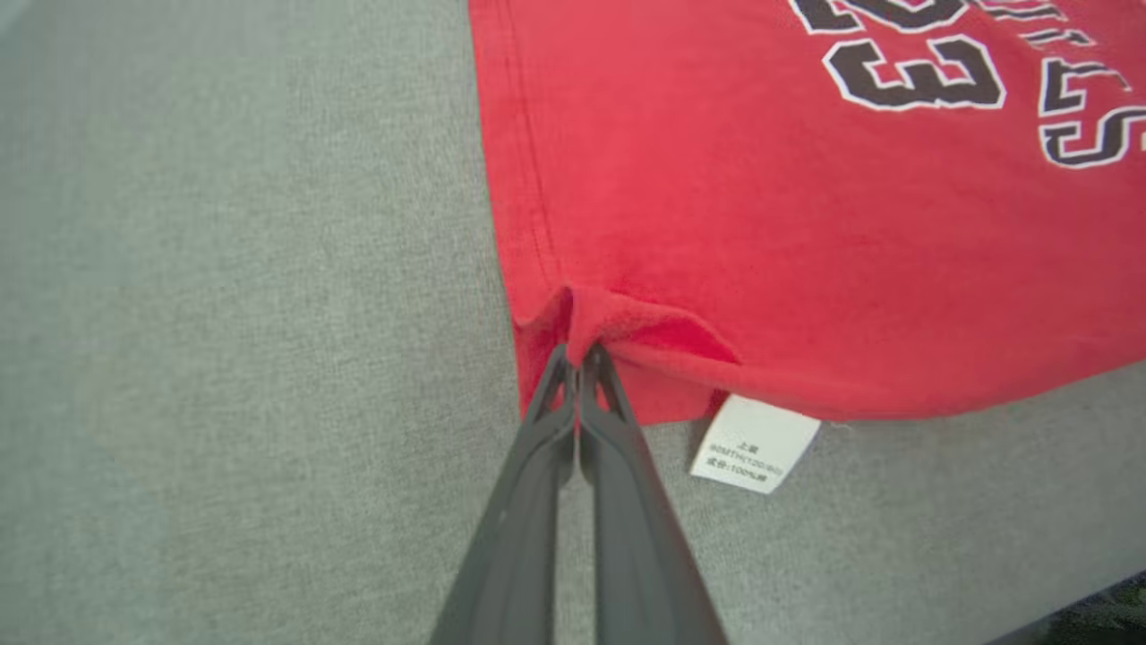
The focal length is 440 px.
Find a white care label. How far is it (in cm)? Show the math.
Pixel: (754, 443)
Opposite edges: (705, 432), (799, 460)
Apparent span = sqrt((799 - 705)^2 + (460 - 432)^2) = 98 px
Physical span ≈ 3.0 cm
Depth = focal length * physical span / apparent span = 440 * 3.0 / 98 = 13.5 cm
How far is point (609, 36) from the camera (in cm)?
18.2
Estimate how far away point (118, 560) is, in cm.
11.7
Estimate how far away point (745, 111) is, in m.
0.168
